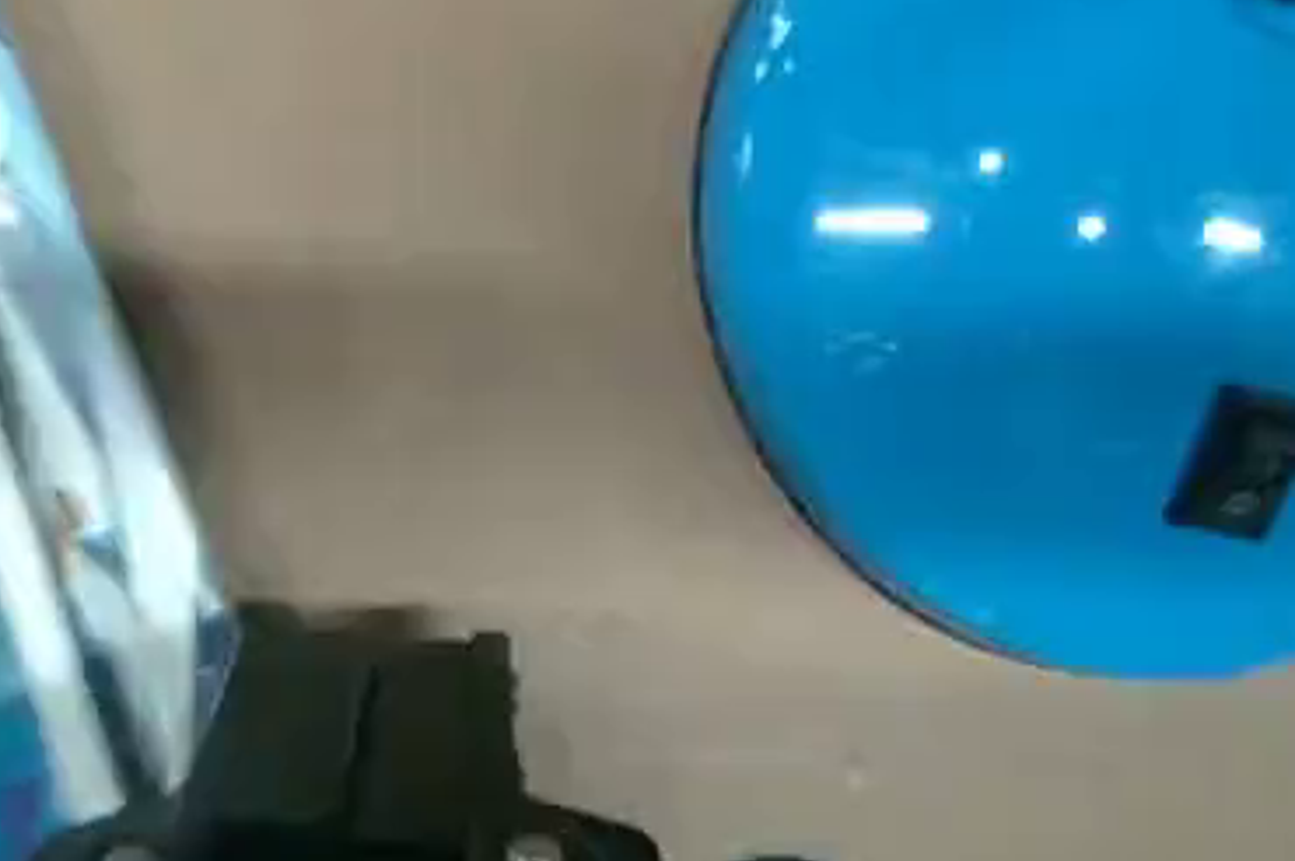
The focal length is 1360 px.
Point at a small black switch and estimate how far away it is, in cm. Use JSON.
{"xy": [1240, 463], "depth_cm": 18.5}
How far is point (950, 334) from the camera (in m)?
0.19
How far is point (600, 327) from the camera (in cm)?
19.7
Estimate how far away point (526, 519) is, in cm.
19.4
